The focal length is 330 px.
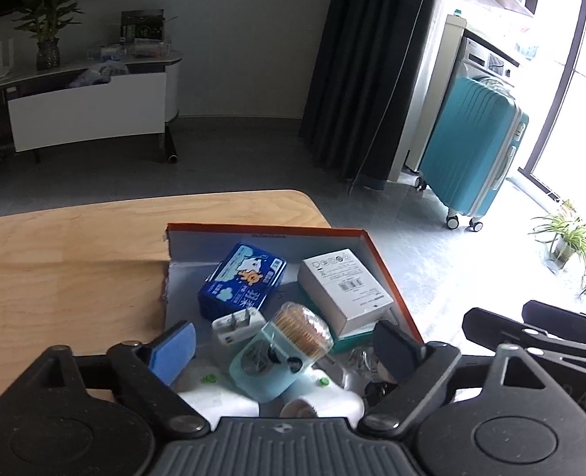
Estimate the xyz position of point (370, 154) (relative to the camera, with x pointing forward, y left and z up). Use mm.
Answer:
(1263, -308, 336)

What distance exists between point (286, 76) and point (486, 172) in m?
1.052

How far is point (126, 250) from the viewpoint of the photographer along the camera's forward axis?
1.145ft

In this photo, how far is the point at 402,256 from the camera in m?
1.083

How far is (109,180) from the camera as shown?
1.103m

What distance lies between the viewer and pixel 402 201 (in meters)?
1.401

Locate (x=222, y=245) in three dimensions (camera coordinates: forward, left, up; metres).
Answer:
(0.349, 0.076, -0.007)

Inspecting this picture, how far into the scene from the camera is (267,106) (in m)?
1.623

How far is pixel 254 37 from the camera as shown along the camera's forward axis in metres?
1.335

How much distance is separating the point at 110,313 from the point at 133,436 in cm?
27.3

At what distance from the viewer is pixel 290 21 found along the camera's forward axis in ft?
4.333

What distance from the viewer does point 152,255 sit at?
0.352 metres

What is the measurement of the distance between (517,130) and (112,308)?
1373 mm

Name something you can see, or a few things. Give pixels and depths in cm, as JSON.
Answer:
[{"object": "teal suitcase", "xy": [470, 160], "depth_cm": 116.2}, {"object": "blue tin", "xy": [242, 286], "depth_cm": 29.7}, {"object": "teal toothpick jar", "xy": [280, 352], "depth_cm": 21.0}, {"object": "orange-rimmed box", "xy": [187, 277], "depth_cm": 33.4}, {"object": "white charger", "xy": [236, 328], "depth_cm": 24.2}, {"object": "white carton", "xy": [344, 290], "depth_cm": 28.2}]

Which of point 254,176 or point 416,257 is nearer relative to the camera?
point 416,257

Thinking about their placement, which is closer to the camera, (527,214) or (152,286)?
(152,286)

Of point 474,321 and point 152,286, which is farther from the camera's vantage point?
point 152,286

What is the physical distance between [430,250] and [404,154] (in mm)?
494
